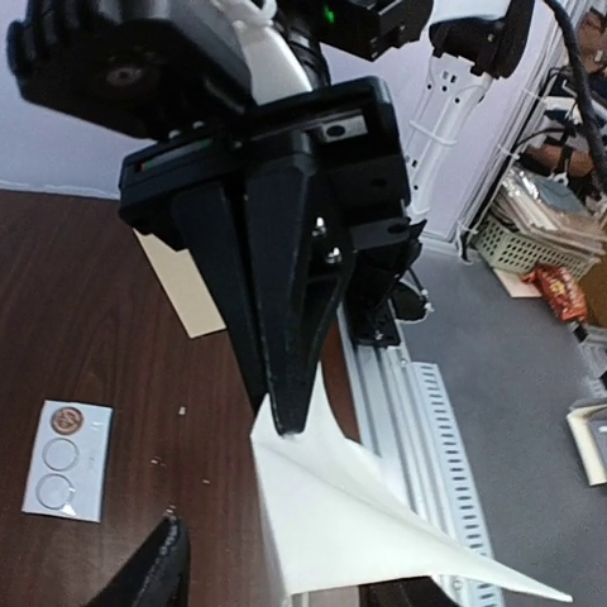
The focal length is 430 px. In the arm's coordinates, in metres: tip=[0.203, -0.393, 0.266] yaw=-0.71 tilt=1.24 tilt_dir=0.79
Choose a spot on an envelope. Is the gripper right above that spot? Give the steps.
Envelope: at (338, 531)
Going straight down, the gripper lands at: (273, 537)
Offset right in the picture ≈ 0.010 m
Offset up in the picture ≈ -0.004 m
Picture right, in the arm's axes = (cos(yaw), sin(yaw)) = (cos(-0.71), sin(-0.71)) = (0.758, -0.652)
Picture up, in the arm's axes = (-sin(yaw), cos(yaw)) = (0.652, 0.758)
Move = offset right × picture right + offset up × picture up = 0.010 × (0.758, -0.652) + (-0.004) × (0.652, 0.758) = (0.005, -0.010) m
New position = tip + move = (0.203, -0.393) + (0.005, -0.010) = (0.208, -0.403) m
Length of the move = √(0.005² + (-0.010)²) = 0.011 m
Lined up (within 0.02 m)? 0.011 < 0.02, so yes
